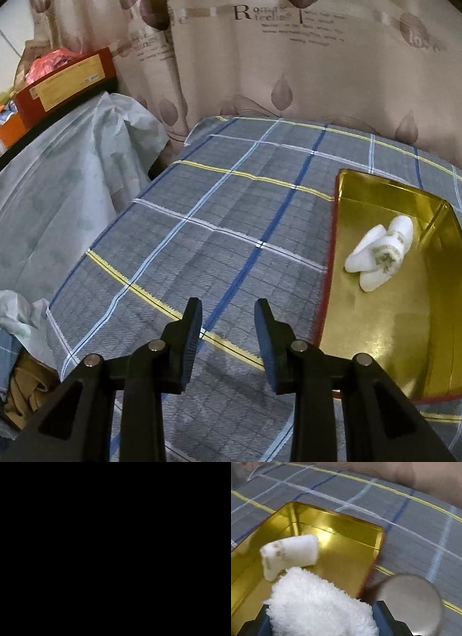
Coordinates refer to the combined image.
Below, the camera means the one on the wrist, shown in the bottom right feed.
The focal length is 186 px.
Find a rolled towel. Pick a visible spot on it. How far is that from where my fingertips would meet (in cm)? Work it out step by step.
Where the fingertips would meet: pixel (326, 607), depth ≈ 12.9 cm
Rolled towel: pixel (289, 556), depth ≈ 23.9 cm
Forward = object depth − fingertip depth = 23.9 − 12.9 = 11.0 cm
Right of the fingertips ≈ -4.7 cm
Down from the fingertips ≈ -3.6 cm
Straight-line distance = √(forward² + right² + down²) = √(11.0² + (-4.7)² + (-3.6)²) = 12.5 cm
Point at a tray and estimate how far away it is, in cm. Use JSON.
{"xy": [241, 589], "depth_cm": 25.2}
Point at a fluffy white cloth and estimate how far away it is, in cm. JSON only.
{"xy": [319, 617], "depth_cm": 10.5}
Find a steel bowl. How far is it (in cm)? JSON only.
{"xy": [411, 605], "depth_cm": 18.4}
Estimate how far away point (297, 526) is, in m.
0.337
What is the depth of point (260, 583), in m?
0.260
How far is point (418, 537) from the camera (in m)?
0.310
